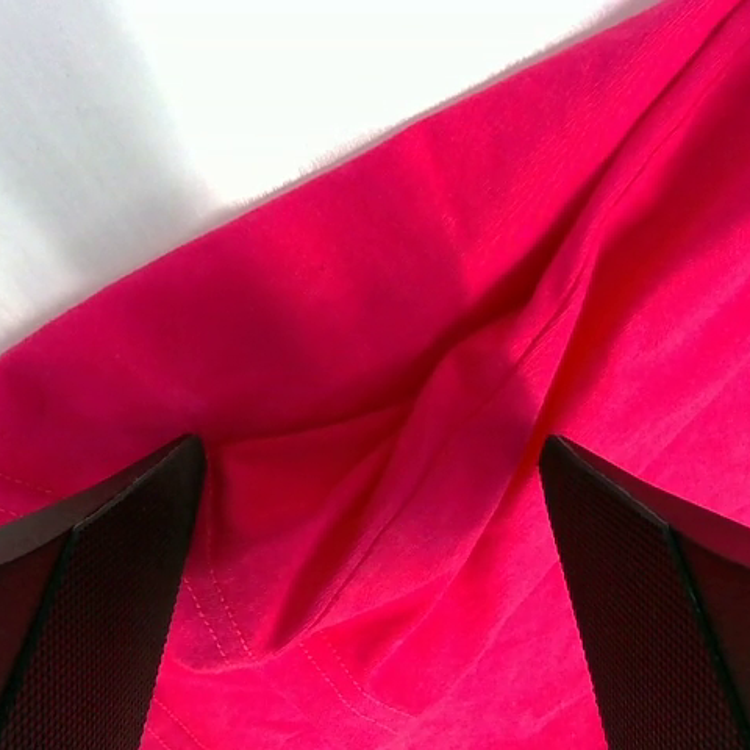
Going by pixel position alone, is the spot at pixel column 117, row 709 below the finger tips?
yes

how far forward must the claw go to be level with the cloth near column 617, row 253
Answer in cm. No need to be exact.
3 centimetres

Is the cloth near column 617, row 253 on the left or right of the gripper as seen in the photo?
right

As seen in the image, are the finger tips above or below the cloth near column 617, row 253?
below

